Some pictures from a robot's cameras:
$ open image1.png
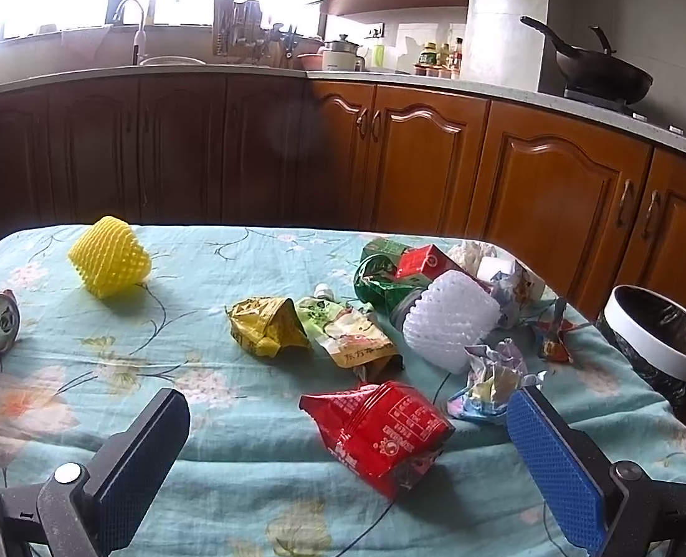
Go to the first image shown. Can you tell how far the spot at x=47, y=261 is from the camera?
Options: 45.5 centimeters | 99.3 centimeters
45.5 centimeters
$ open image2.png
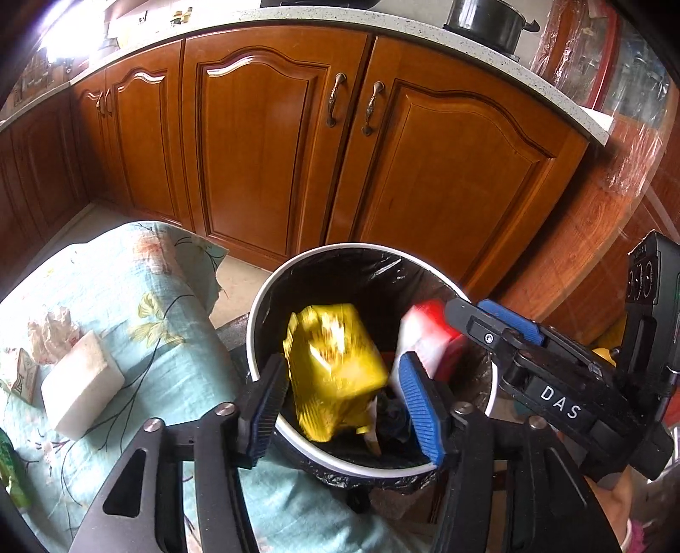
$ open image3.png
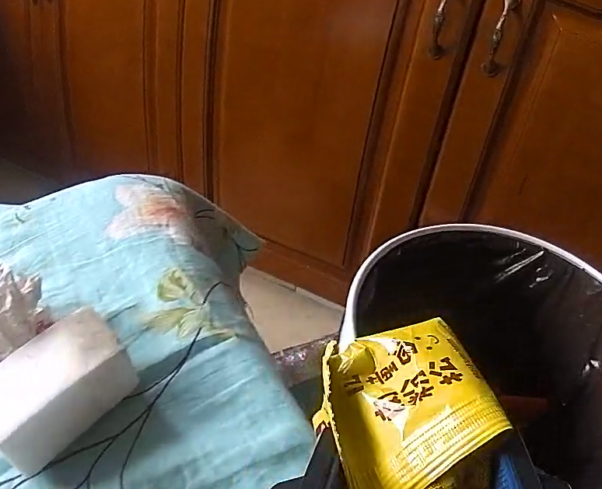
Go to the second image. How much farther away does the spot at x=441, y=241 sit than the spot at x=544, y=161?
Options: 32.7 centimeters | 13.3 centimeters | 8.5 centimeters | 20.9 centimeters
20.9 centimeters
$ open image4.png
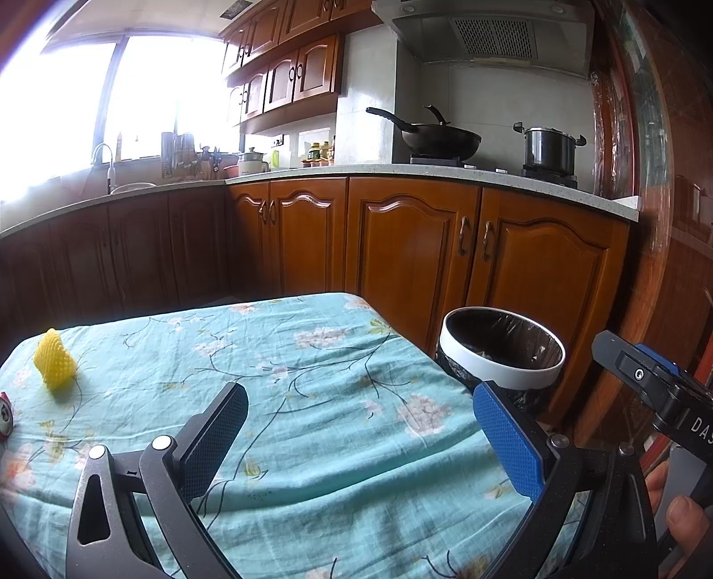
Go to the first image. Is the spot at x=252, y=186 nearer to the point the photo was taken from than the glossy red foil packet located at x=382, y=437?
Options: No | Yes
No
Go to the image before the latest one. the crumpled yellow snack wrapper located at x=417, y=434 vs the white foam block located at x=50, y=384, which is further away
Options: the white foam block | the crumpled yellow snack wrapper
the white foam block
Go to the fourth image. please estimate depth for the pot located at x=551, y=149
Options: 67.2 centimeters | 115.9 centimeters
67.2 centimeters
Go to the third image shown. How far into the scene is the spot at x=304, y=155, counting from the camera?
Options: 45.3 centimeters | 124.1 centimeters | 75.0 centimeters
75.0 centimeters
